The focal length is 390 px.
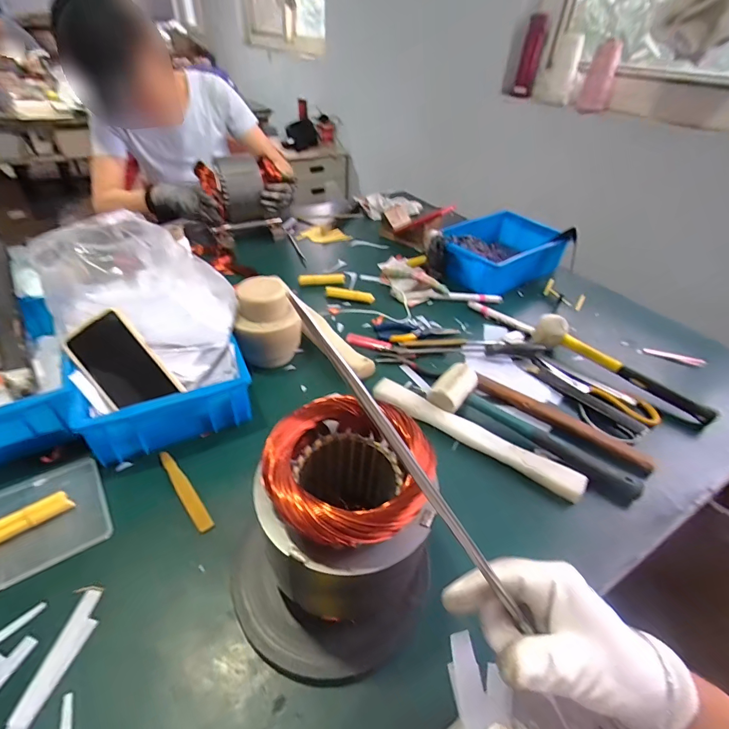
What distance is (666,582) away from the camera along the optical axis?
984mm

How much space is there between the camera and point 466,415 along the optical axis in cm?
58.9

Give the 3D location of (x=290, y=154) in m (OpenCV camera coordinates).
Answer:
(-0.480, -1.356, 2.545)

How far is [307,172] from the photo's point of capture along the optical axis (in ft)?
8.452

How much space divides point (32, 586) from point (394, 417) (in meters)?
0.392

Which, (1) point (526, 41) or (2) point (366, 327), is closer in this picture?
(2) point (366, 327)

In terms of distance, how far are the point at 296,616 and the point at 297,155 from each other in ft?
8.753

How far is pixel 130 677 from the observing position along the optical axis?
13.15 inches

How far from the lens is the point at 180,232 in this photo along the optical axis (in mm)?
651

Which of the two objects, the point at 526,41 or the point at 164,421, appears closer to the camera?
the point at 164,421

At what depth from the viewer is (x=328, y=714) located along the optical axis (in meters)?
0.329

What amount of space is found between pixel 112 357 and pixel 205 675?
37.6cm

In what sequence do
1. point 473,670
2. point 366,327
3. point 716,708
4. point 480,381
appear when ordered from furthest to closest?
point 366,327, point 480,381, point 716,708, point 473,670

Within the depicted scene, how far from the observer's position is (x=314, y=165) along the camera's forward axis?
255.4 centimetres

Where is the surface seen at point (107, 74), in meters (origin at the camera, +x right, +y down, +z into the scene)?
(-0.616, -0.696, 0.945)

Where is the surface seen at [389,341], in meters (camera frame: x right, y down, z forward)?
(0.046, -0.041, 0.711)

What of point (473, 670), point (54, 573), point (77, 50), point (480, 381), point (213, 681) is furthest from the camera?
point (77, 50)

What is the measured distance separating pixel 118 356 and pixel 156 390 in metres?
0.067

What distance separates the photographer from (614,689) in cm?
22.2

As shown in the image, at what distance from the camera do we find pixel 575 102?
50.59 inches

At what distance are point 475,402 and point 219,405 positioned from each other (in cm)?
36.3

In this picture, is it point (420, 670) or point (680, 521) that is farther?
point (680, 521)

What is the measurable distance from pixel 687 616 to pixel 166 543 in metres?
1.236
